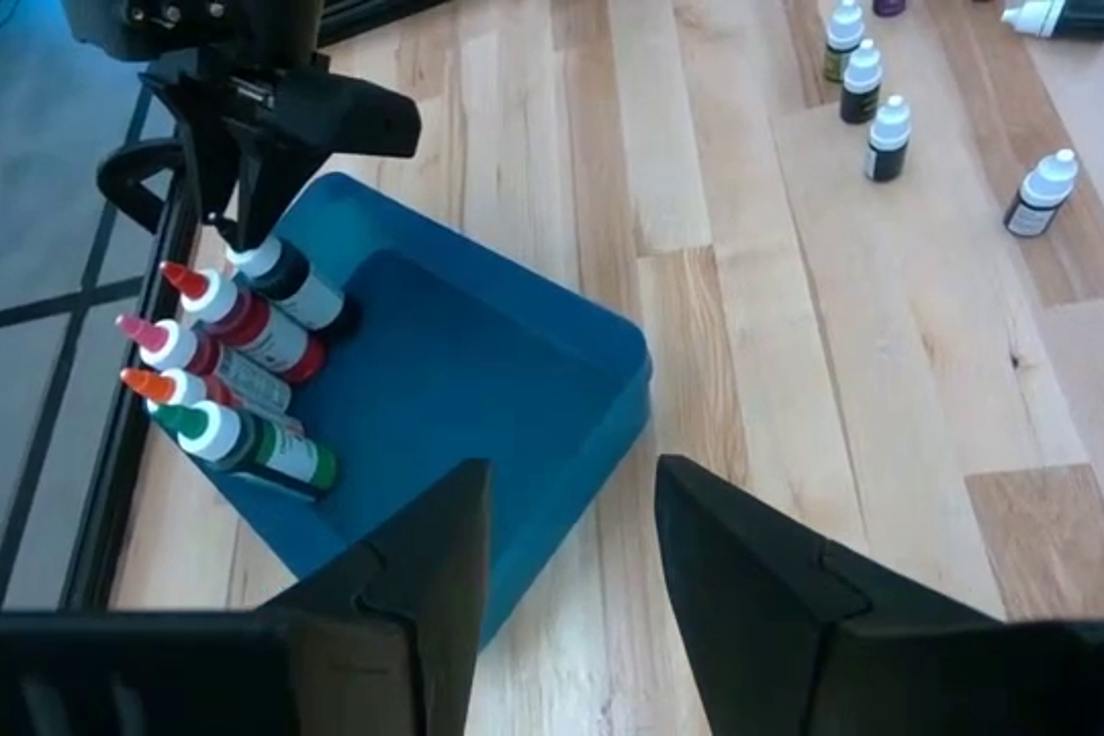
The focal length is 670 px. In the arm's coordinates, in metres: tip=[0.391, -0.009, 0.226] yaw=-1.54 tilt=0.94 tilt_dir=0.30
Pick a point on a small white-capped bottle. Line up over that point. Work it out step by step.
Small white-capped bottle: at (1047, 187)
Going straight down, the gripper lands at: (719, 663)
Offset right in the picture ≈ 0.175 m
Offset up in the picture ≈ 0.179 m
Picture right, in the arm's axes = (cos(yaw), sin(yaw)) = (cos(-1.54), sin(-1.54)) = (0.031, -1.000)
Picture up, in the arm's axes = (-sin(yaw), cos(yaw)) = (1.000, 0.031)
Move = offset right · picture right + offset up · picture up = 0.175 · (0.031, -1.000) + 0.179 · (1.000, 0.031) = (0.184, -0.169) m
New position = tip + move = (0.391, -0.009) + (0.184, -0.169) = (0.575, -0.178) m
Distance to move = √(0.184² + (-0.169)²) = 0.250 m
Already lined up (within 0.02 m)? 0.250 ≥ 0.02, so no
